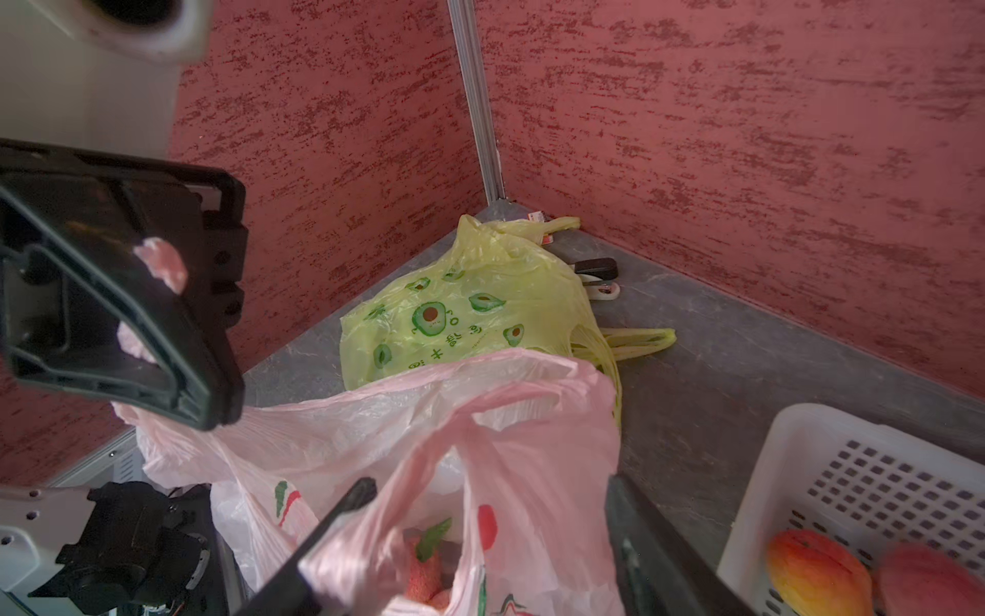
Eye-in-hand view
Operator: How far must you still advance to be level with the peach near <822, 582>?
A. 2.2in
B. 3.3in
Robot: B
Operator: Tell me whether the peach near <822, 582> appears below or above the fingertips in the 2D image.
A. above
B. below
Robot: B
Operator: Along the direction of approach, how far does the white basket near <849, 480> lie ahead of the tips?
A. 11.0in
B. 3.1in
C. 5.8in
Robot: C
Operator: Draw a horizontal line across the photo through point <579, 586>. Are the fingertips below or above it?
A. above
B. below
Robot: A
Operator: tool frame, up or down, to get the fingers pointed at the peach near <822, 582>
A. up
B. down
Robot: B
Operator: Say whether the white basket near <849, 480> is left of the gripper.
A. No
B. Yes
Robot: A
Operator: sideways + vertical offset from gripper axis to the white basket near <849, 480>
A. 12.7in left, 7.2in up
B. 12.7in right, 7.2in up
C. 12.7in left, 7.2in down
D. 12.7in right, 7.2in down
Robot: D
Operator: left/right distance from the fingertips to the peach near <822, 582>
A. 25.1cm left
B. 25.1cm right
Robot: B
